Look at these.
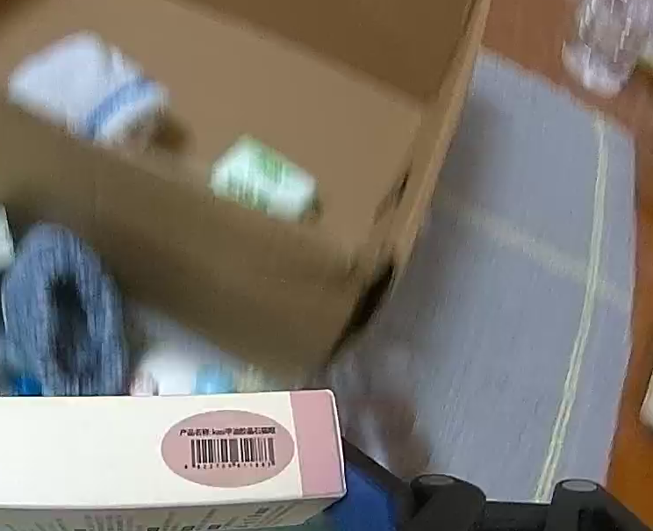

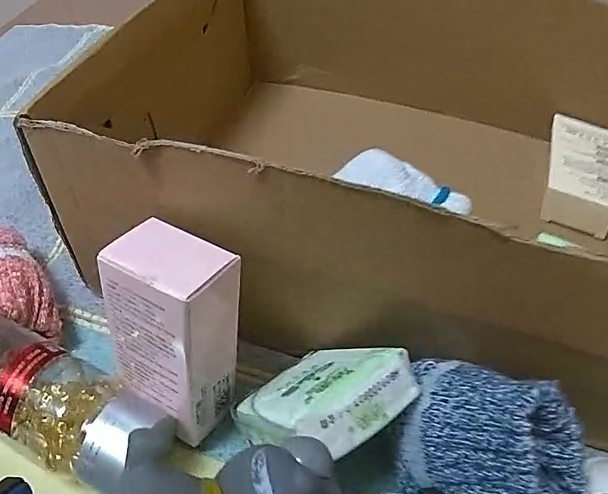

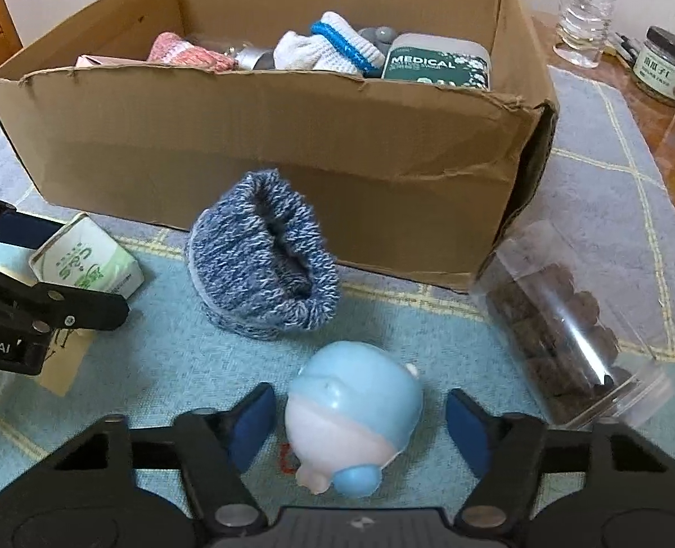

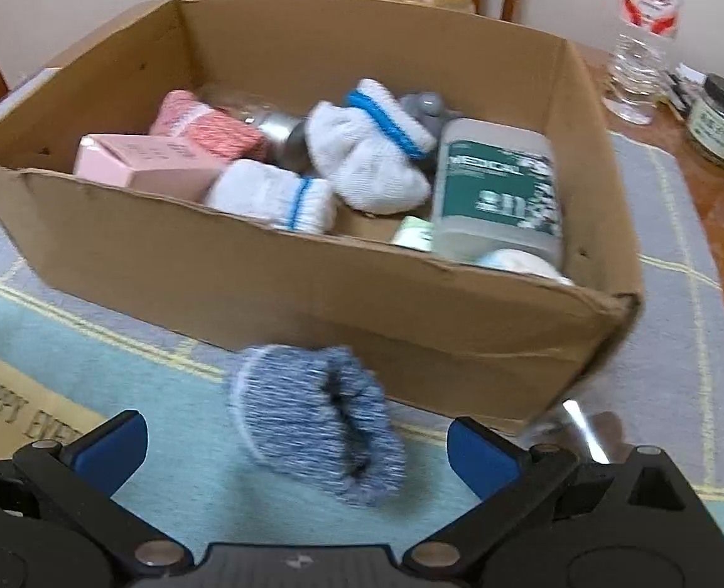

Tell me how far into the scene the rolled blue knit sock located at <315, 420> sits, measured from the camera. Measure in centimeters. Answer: 13.2 cm
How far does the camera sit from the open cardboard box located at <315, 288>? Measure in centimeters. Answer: 14.8 cm
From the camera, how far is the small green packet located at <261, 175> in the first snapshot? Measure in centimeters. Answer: 30.4 cm
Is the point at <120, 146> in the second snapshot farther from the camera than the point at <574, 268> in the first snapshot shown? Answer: No
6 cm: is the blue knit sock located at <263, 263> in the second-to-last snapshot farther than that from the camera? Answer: Yes
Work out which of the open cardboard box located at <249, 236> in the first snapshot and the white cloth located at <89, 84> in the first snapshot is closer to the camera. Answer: The open cardboard box
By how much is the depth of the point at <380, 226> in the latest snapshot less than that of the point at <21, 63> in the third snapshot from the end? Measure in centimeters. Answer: 19.9 cm
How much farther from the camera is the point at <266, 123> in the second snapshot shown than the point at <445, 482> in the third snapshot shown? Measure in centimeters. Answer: 23.6 cm
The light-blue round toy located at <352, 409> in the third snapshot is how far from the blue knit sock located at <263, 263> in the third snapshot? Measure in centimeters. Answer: 5.1 cm
